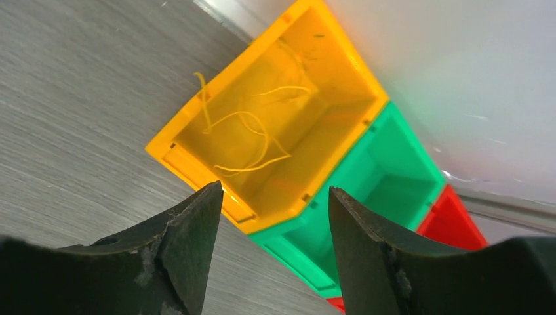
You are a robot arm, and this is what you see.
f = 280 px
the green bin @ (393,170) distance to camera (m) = 0.34
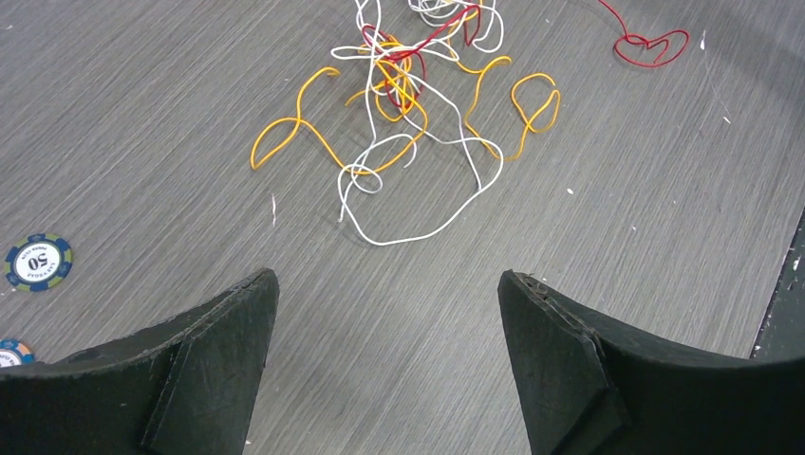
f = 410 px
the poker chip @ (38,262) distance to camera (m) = 0.28
